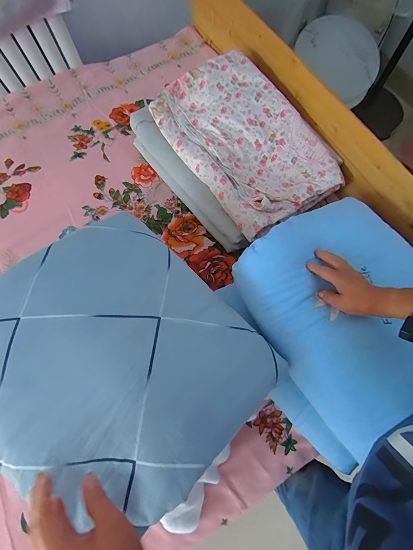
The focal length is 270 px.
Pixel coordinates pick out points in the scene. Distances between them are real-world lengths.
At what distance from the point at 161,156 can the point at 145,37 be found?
97.0 centimetres

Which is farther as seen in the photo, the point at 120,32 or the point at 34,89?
the point at 120,32

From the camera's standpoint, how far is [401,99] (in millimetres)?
1442

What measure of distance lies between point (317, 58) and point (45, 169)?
3.992ft

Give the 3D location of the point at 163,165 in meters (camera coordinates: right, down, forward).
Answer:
(-0.132, -0.339, 0.848)

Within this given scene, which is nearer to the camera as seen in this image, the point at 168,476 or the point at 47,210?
the point at 168,476

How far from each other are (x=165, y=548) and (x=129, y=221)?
0.716m

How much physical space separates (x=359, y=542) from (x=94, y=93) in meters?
1.272

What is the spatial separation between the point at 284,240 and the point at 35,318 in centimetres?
47.9

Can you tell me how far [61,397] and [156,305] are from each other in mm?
198

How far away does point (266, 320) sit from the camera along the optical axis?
542 millimetres

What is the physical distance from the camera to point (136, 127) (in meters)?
0.883

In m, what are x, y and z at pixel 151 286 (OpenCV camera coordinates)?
(-0.105, 0.022, 0.525)

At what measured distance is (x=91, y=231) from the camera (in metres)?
0.551

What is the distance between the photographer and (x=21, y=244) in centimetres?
84.0

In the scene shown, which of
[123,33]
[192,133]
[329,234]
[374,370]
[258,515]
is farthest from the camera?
[123,33]

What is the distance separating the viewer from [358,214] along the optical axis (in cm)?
67.8

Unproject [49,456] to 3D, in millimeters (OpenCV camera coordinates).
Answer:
(-215, 249, 373)

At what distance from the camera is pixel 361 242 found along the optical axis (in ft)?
2.026

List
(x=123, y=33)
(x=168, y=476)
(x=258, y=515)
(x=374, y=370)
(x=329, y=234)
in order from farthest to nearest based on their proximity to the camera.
1. (x=123, y=33)
2. (x=258, y=515)
3. (x=329, y=234)
4. (x=374, y=370)
5. (x=168, y=476)

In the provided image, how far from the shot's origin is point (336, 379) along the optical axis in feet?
1.671

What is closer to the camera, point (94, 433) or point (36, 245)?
point (94, 433)

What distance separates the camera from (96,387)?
401mm
